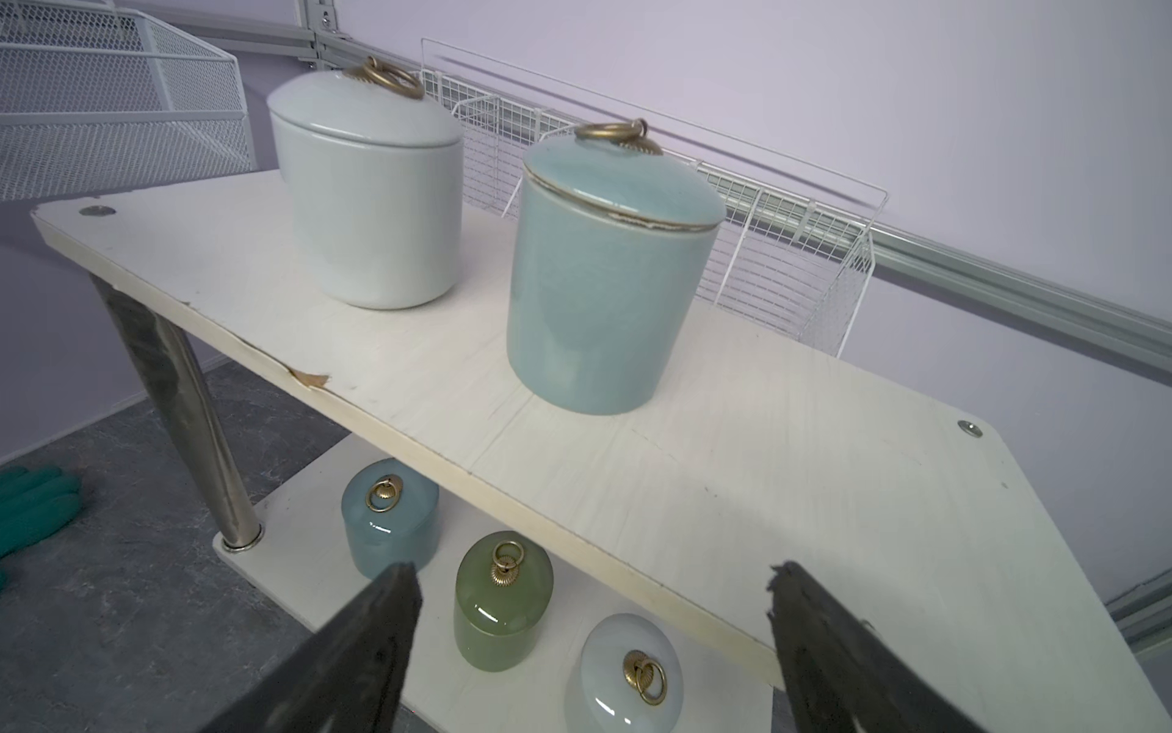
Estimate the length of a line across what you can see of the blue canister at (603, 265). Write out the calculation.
Physical span: about 7.3 cm
Edge pixels: (514, 256), (701, 275)
Span in pixels = sqrt((701 - 514)^2 + (275 - 256)^2) = 188 px
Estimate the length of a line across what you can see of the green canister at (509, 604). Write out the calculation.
Physical span: about 6.8 cm
Edge pixels: (455, 586), (542, 615)
Span in pixels = sqrt((542 - 455)^2 + (615 - 586)^2) = 92 px
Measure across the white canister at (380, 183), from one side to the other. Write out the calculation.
Physical span: about 7.1 cm
Edge pixels: (293, 203), (462, 166)
Span in pixels = sqrt((462 - 293)^2 + (203 - 166)^2) = 173 px
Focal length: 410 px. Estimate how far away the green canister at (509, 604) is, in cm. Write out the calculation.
Depth = focal length * physical span / span in pixels = 410 * 6.8 / 92 = 30.3 cm
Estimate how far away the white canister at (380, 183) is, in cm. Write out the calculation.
Depth = focal length * physical span / span in pixels = 410 * 7.1 / 173 = 16.8 cm
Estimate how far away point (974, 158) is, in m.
0.35
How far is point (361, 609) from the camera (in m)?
0.08
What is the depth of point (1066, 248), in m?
0.35
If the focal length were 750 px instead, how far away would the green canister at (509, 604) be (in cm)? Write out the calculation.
Depth = focal length * physical span / span in pixels = 750 * 6.8 / 92 = 55.4 cm
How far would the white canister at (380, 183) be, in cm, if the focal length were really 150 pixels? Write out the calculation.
Depth = focal length * physical span / span in pixels = 150 * 7.1 / 173 = 6.2 cm
